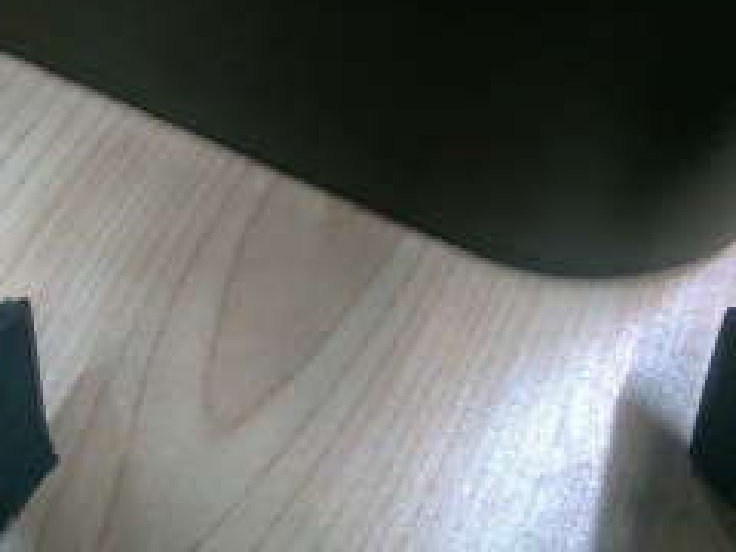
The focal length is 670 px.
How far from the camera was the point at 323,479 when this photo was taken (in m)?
0.092

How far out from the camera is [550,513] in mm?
92

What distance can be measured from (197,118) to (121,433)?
53mm

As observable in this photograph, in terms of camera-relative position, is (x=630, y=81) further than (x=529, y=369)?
No

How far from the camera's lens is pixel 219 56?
0.314ft

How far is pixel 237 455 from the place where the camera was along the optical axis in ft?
0.302

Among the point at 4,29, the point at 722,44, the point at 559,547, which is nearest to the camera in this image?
the point at 722,44

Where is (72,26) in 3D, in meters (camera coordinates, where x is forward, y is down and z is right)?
(0.105, -0.040, -0.048)

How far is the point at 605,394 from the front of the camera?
0.332 feet

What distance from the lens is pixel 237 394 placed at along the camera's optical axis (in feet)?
0.315

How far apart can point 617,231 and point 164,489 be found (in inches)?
2.86

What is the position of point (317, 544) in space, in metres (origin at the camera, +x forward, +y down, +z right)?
(0.088, 0.036, -0.007)

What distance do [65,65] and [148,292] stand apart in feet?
0.152

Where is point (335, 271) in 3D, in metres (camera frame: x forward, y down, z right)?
(0.107, -0.001, -0.005)

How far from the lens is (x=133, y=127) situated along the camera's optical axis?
0.116 m

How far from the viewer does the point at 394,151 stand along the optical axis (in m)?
0.096

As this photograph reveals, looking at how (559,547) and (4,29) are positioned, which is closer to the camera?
(559,547)

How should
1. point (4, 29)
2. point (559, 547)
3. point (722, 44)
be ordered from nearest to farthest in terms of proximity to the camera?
point (722, 44), point (559, 547), point (4, 29)

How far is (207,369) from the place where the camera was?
3.83 inches

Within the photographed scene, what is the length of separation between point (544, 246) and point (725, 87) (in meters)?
0.035

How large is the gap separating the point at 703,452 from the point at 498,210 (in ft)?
0.142

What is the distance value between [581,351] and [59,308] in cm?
8.1

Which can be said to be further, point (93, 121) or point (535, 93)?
point (93, 121)
